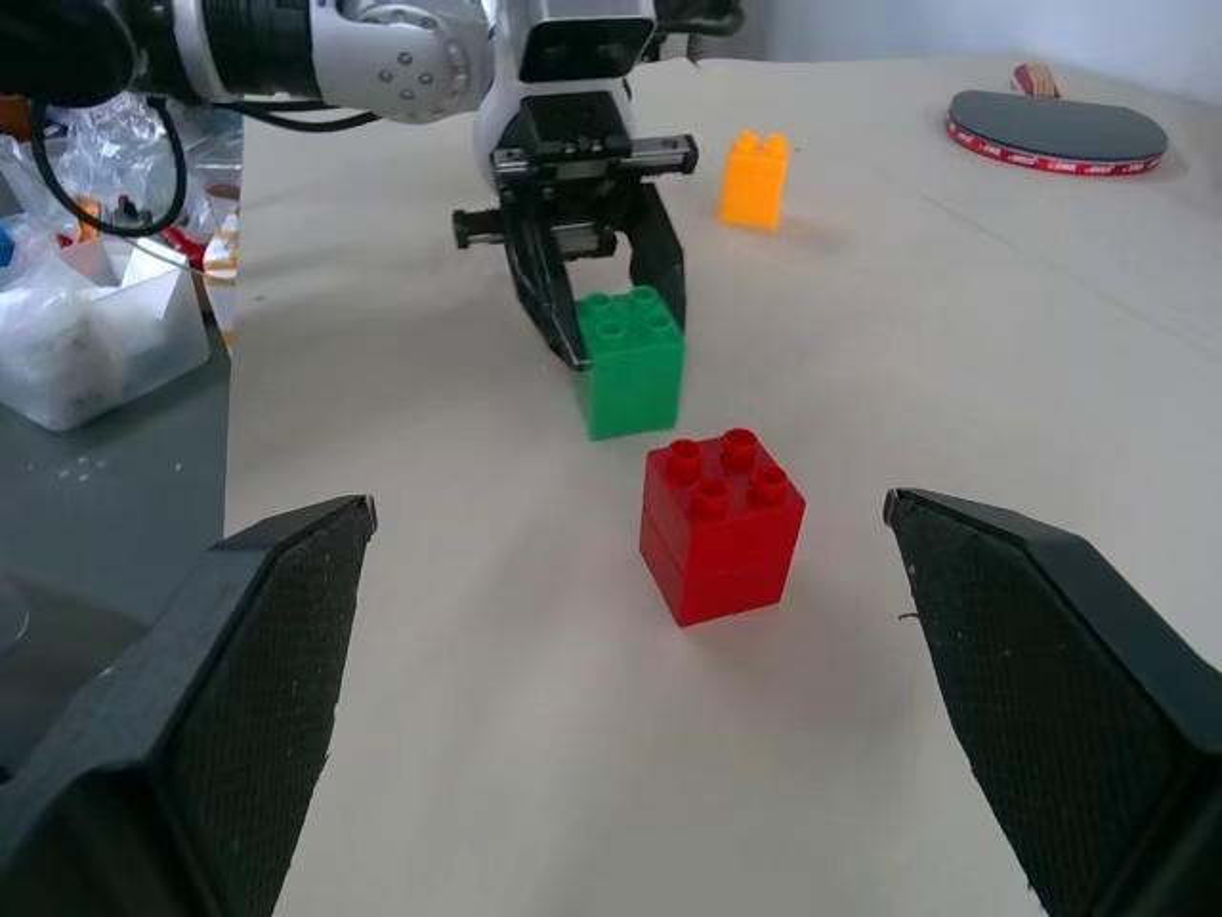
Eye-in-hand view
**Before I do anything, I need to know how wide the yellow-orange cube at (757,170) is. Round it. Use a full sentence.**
A grasp on the yellow-orange cube at (757,170) requires a jaw opening of about 3 cm.

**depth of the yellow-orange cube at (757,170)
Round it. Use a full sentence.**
In camera coordinates, the yellow-orange cube at (757,170) has a depth of 40 cm.

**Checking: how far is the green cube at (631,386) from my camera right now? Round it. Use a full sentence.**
Judging by eye, the green cube at (631,386) is 26 cm from the camera.

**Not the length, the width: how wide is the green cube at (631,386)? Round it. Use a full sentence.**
The physical width of the green cube at (631,386) comes out to 3 cm.

